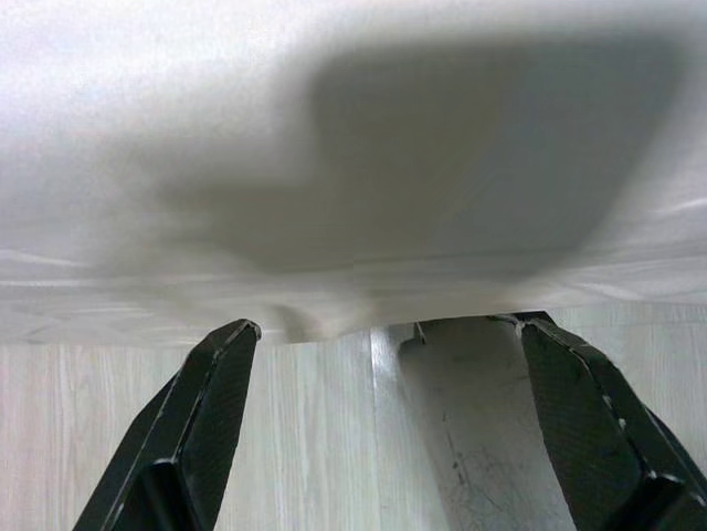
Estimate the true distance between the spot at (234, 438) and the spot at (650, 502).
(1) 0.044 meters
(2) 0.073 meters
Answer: 2
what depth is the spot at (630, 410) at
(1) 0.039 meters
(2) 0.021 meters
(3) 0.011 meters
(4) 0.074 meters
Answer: 4
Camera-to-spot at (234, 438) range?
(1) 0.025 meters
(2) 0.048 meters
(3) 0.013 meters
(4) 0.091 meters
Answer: 4
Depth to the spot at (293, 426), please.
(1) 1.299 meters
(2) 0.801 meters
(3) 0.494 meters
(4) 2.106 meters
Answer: 3
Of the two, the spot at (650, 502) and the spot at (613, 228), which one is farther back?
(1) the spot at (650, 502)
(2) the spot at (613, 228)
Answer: 2
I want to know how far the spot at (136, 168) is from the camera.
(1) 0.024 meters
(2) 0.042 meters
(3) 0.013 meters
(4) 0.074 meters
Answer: 4
